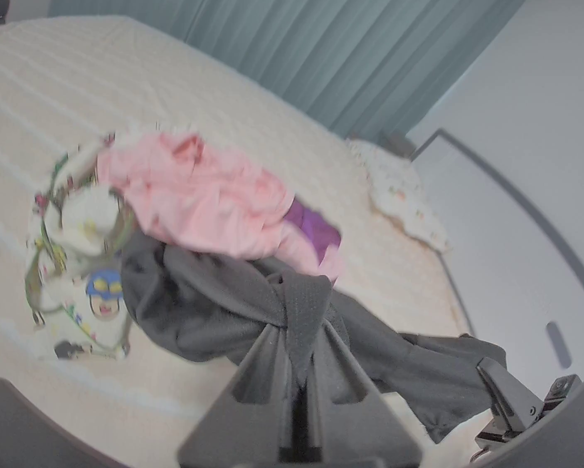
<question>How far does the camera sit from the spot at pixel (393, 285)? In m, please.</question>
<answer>Approximately 0.515 meters.</answer>
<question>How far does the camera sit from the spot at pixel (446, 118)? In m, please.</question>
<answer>Approximately 1.085 meters.</answer>
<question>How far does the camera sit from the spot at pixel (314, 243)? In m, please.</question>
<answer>Approximately 0.371 meters.</answer>
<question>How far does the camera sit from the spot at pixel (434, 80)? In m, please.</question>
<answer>Approximately 1.108 meters.</answer>
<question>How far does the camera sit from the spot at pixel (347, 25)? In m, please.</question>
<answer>Approximately 0.935 meters.</answer>
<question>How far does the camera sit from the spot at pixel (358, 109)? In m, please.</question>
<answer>Approximately 1.344 meters.</answer>
